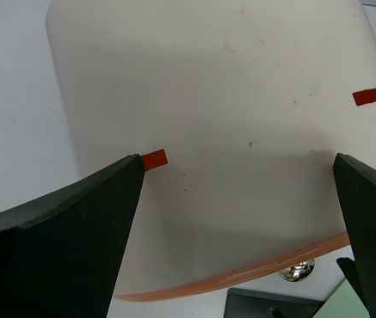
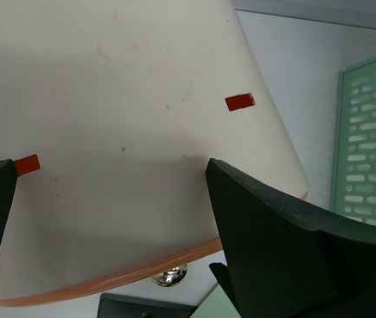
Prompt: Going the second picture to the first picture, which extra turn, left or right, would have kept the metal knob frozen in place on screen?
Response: right

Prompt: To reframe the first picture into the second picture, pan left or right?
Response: right

